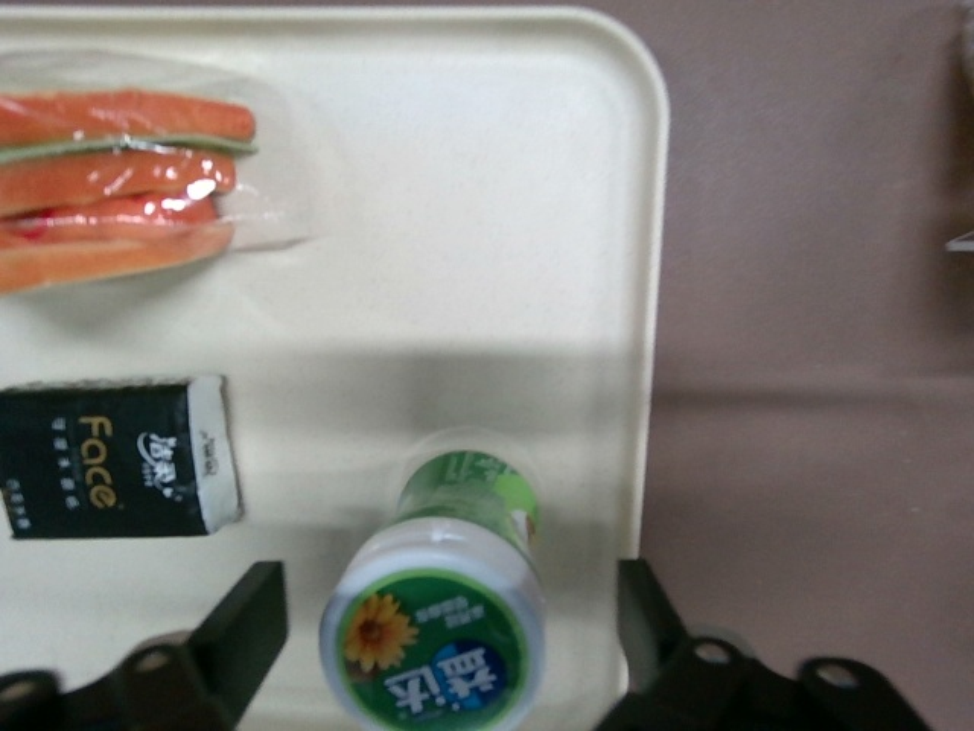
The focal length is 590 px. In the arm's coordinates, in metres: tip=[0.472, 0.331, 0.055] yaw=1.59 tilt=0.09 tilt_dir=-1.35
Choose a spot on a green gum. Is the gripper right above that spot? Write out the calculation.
Green gum: at (443, 625)
Where the gripper would land: (457, 567)
Gap right in the picture ≈ 0.000 m
Gap up in the picture ≈ -0.003 m
Picture right, in the arm's axes = (cos(yaw), sin(yaw)) = (cos(1.59), sin(1.59)) = (-0.019, 1.000)
Picture up, in the arm's axes = (-sin(yaw), cos(yaw)) = (-1.000, -0.019)
Move = gap right × picture right + gap up × picture up = 0.000 × (-0.019, 1.000) + (-0.003) × (-1.000, -0.019) = (0.003, 0.000) m
New position = tip + move = (0.472, 0.331) + (0.003, 0.000) = (0.475, 0.331) m
Distance to move = √(0.003² + 0.000²) = 0.003 m
Lined up (within 0.02 m)? 0.003 < 0.02, so yes
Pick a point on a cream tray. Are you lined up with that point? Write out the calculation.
Cream tray: at (458, 229)
Where the gripper would land: (457, 567)
Gap right in the picture ≈ -0.006 m
Gap up in the picture ≈ 0.093 m
Picture right, in the arm's axes = (cos(yaw), sin(yaw)) = (cos(1.59), sin(1.59)) = (-0.019, 1.000)
Picture up, in the arm's axes = (-sin(yaw), cos(yaw)) = (-1.000, -0.019)
Move = gap right × picture right + gap up × picture up = -0.006 × (-0.019, 1.000) + 0.093 × (-1.000, -0.019) = (-0.093, -0.008) m
New position = tip + move = (0.472, 0.331) + (-0.093, -0.008) = (0.379, 0.323) m
Distance to move = √((-0.093)² + (-0.008)²) = 0.093 m
Lined up (within 0.02 m)? 0.093 ≥ 0.02, so no
